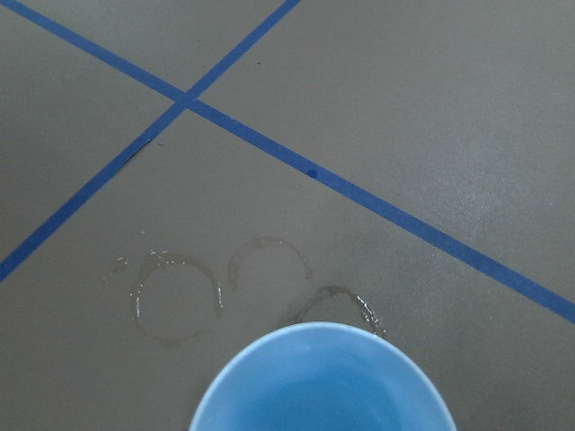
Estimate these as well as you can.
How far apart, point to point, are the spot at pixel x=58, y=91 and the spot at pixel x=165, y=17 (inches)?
4.0in
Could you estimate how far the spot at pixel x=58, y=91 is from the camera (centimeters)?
29.2cm
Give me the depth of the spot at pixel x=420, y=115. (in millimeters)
274mm
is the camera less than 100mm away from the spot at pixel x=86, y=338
nope
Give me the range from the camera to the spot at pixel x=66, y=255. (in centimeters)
23.3cm
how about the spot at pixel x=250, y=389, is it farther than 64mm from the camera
yep
